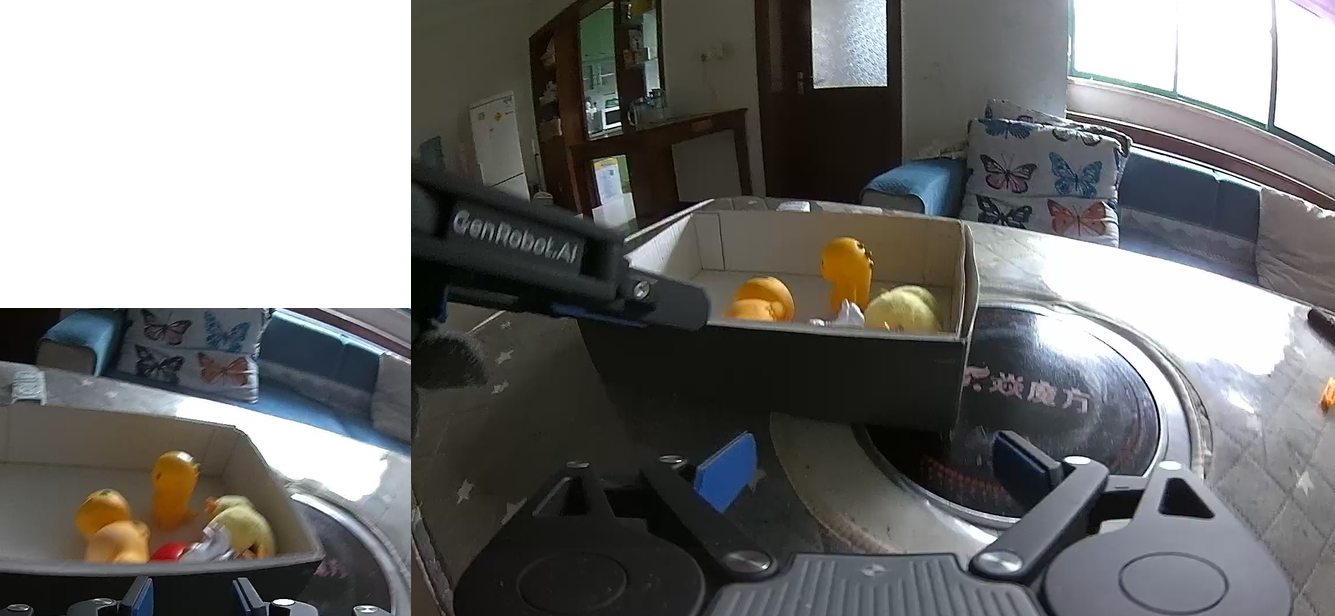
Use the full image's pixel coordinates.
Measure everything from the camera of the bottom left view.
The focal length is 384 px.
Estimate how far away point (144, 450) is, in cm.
38.8
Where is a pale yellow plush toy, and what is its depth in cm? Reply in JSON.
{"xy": [244, 526], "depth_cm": 29.3}
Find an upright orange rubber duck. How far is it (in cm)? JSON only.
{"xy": [173, 487], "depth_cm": 31.3}
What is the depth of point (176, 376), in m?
1.52
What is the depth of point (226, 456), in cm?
41.6
